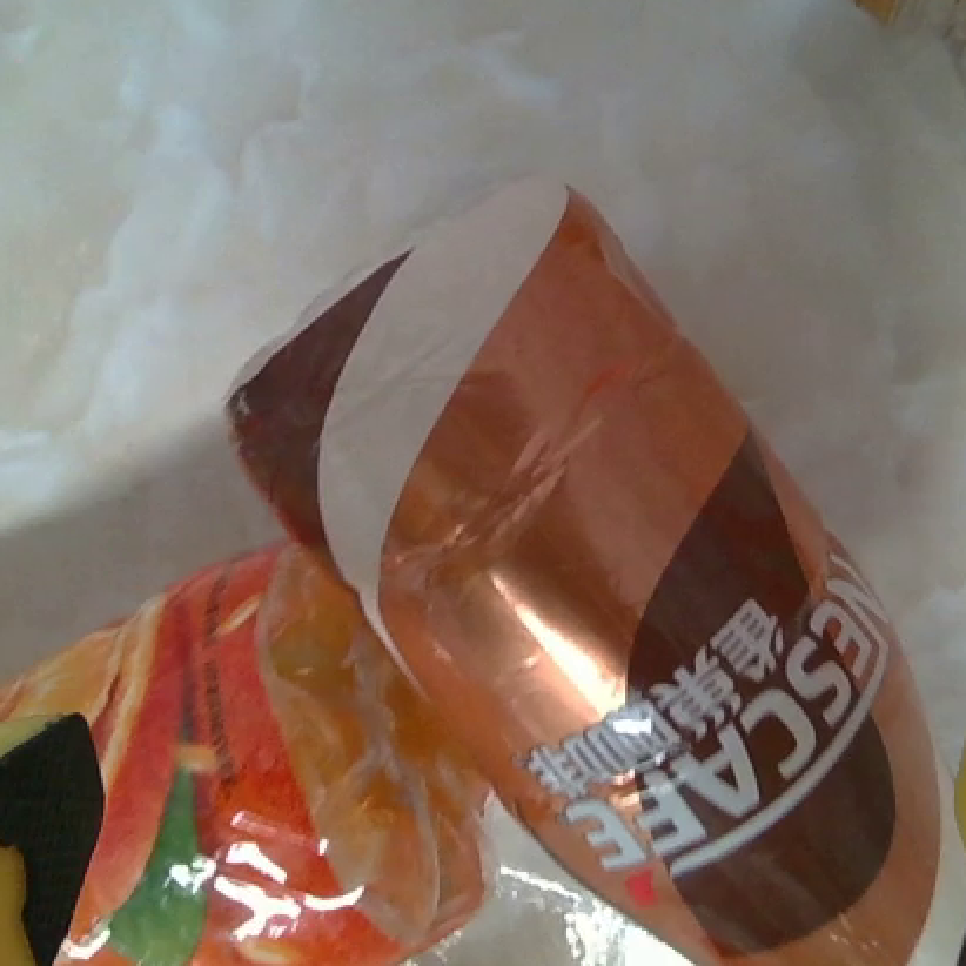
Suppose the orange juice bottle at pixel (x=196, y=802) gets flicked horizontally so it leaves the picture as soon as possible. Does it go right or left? left
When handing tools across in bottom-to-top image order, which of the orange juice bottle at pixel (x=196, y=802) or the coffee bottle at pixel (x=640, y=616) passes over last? the coffee bottle
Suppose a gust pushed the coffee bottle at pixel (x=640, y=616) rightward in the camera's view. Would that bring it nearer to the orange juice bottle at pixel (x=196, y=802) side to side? no
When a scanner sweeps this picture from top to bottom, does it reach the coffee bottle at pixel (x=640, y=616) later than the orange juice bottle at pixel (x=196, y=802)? no
